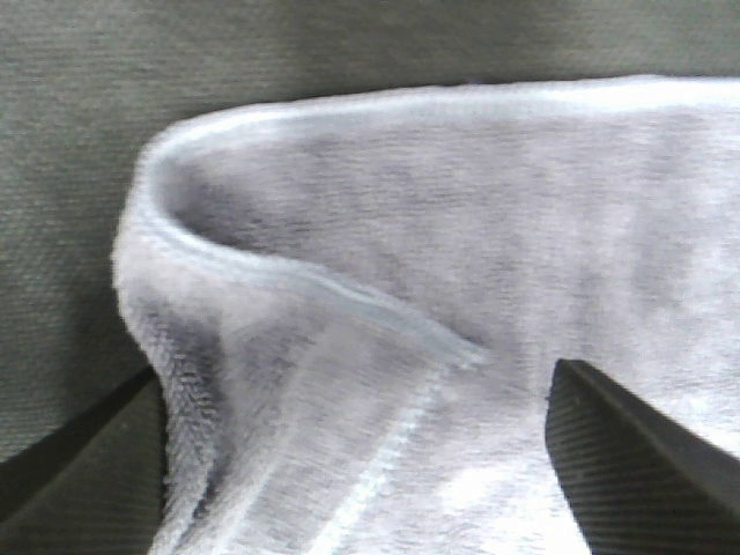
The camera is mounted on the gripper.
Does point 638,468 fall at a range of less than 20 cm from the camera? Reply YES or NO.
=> YES
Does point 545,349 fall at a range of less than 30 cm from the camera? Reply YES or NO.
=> YES
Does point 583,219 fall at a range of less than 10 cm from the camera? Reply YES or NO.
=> NO
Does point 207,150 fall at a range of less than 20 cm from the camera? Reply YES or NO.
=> YES
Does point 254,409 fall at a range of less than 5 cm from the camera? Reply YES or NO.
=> NO
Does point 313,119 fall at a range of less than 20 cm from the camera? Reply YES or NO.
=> YES
